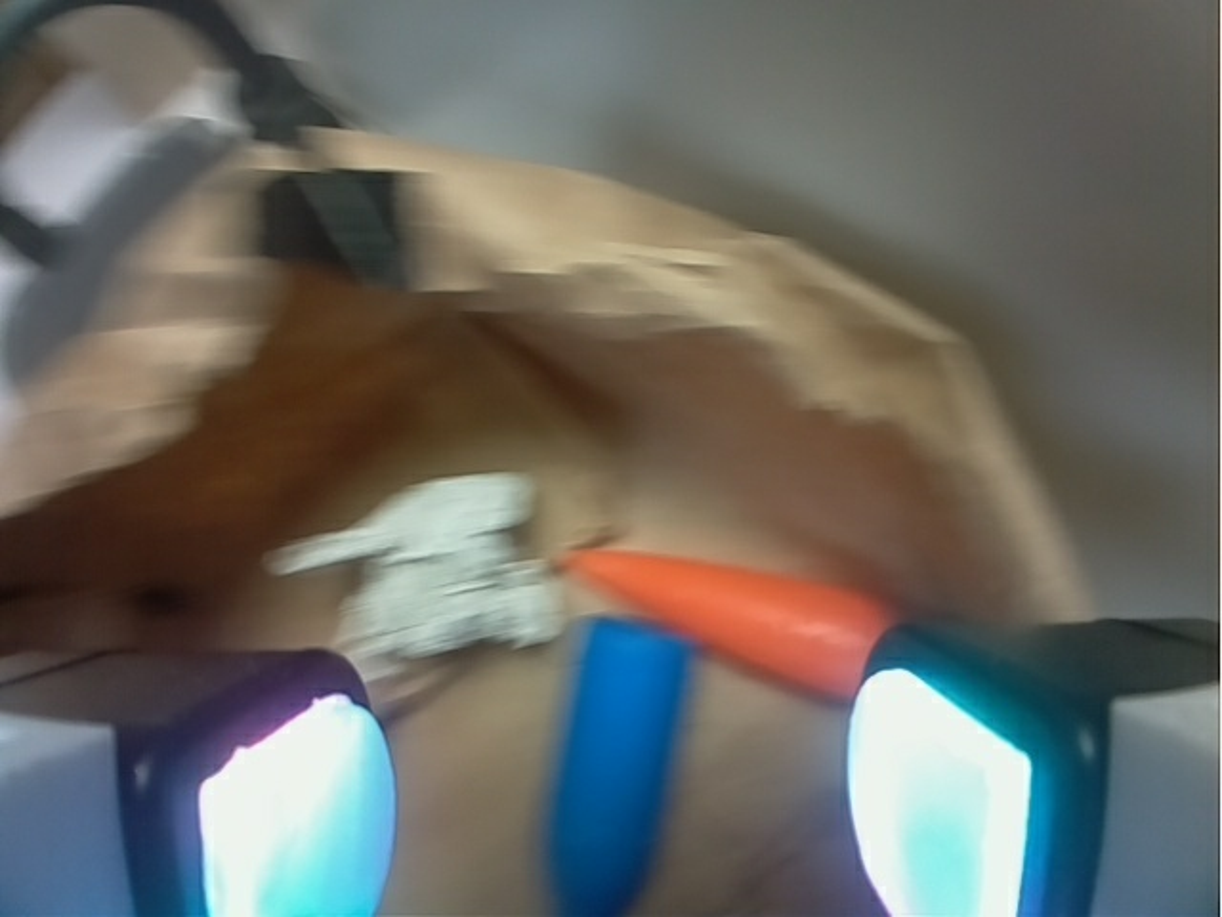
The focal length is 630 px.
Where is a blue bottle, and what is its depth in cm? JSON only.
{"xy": [617, 757], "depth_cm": 16.8}
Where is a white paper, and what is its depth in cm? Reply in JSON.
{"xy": [443, 562], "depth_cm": 17.7}
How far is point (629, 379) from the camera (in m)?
0.210
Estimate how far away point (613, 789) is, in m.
0.166
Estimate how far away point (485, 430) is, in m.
0.222
